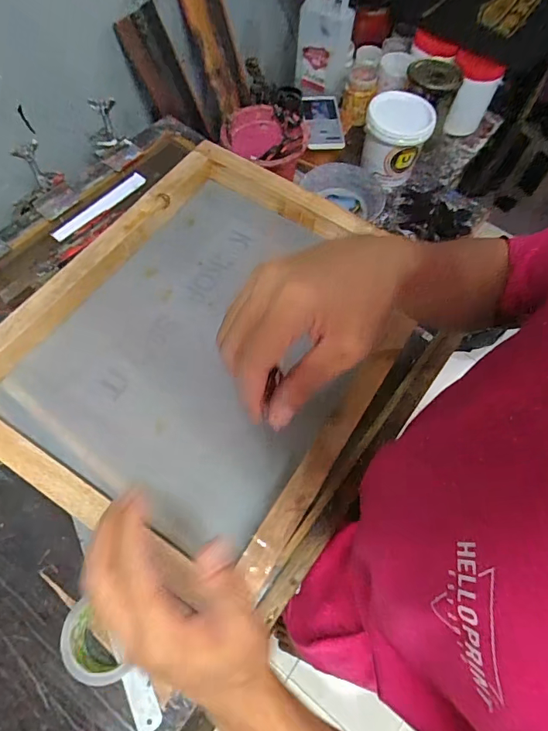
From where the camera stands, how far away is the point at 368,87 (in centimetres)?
85.1

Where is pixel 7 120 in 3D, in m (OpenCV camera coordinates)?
(-0.407, -0.374, 0.663)

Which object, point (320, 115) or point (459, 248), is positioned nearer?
point (459, 248)

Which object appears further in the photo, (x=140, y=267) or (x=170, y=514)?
(x=140, y=267)

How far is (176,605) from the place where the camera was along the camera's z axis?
0.805ft

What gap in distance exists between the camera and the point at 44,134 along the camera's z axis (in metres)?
0.665

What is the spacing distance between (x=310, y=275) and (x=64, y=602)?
556mm

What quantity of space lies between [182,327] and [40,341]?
170mm

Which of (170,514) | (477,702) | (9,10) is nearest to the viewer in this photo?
(477,702)

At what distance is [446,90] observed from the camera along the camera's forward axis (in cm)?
78.0

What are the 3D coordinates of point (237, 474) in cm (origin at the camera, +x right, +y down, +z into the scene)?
(-4.1, 12.0, 48.0)

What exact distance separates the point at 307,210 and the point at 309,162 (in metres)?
0.291

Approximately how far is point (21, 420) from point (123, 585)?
0.328 metres

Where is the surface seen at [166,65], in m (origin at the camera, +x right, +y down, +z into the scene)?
(-0.183, -0.512, 0.742)

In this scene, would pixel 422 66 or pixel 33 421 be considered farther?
pixel 422 66

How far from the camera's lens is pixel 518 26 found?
883 mm

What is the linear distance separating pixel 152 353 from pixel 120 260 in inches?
5.41

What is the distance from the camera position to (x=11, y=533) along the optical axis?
1.937ft

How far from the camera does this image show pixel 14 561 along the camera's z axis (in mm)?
573

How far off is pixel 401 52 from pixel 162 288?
697mm

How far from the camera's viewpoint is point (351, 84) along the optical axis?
35.05 inches

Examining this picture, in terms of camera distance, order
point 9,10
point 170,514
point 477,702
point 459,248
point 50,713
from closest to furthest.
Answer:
point 477,702 → point 459,248 → point 170,514 → point 50,713 → point 9,10

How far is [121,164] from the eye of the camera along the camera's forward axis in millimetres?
677
